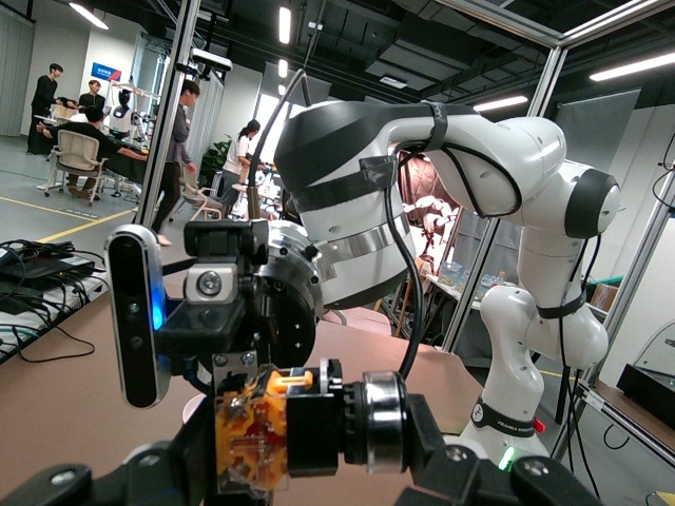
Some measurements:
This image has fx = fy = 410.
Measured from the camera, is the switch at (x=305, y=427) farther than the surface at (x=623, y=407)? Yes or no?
No

